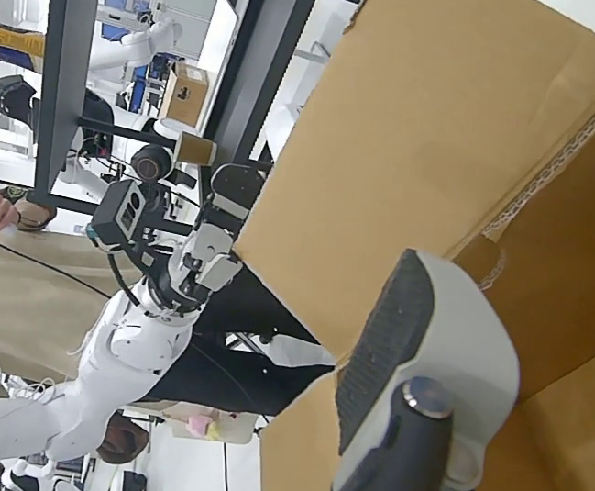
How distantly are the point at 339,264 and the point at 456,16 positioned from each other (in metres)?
0.15

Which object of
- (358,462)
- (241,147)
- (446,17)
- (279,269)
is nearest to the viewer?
(358,462)

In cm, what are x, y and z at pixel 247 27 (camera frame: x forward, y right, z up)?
(80.6, -9.0, 40.1)

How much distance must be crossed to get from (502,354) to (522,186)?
0.16 metres

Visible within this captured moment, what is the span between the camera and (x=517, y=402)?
0.39 metres

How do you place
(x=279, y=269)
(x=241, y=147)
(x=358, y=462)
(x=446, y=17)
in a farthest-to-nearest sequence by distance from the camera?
(x=241, y=147), (x=279, y=269), (x=446, y=17), (x=358, y=462)

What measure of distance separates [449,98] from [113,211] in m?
0.30

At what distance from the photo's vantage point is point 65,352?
79.5 cm

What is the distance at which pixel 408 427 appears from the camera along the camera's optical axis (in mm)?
78

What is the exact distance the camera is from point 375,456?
7.5cm

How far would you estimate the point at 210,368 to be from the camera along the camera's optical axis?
915mm

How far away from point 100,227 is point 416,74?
0.996 feet

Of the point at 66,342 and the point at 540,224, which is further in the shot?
the point at 66,342

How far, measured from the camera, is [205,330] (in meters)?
0.94

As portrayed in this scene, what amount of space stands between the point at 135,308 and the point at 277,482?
0.24 metres

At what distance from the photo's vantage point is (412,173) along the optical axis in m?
0.25

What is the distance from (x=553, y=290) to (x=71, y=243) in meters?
0.84

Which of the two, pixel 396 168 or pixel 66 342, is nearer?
pixel 396 168

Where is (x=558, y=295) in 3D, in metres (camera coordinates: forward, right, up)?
(0.293, 0.149, -0.029)

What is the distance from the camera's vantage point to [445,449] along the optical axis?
0.255 feet

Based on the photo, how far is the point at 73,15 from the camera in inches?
23.42

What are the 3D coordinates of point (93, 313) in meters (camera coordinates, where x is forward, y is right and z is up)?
(0.820, -0.396, -0.140)

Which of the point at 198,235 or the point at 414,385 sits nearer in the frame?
the point at 414,385
